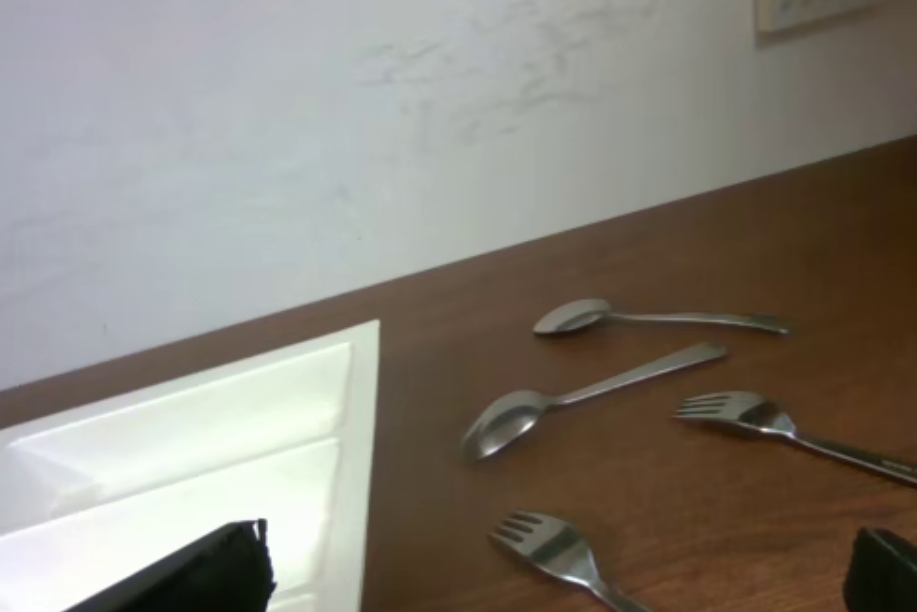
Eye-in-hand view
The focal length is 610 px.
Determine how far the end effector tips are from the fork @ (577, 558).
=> 21.5 cm
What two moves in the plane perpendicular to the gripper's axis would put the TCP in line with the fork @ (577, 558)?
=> 1.1 cm right, 15.2 cm down
